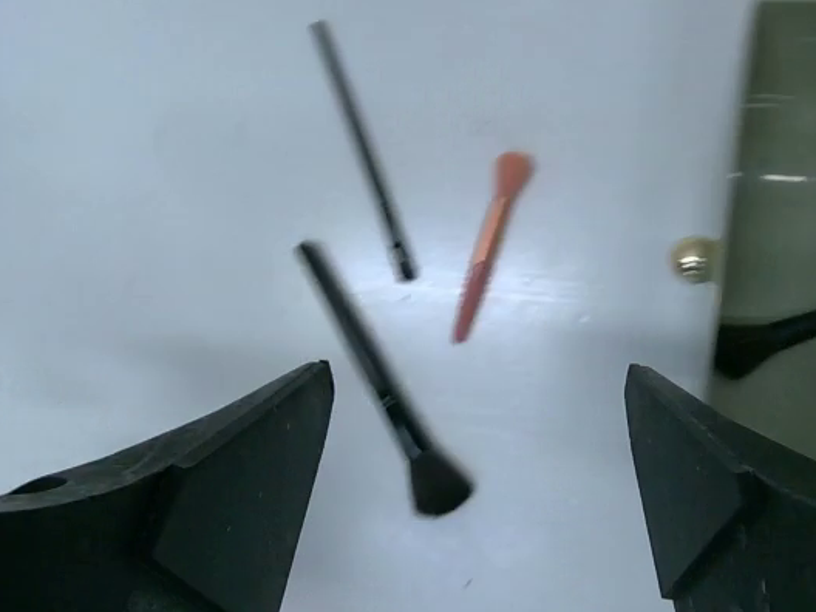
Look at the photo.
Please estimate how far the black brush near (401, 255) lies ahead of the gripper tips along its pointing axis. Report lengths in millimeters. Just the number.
182

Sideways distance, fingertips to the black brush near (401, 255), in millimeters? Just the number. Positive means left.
56

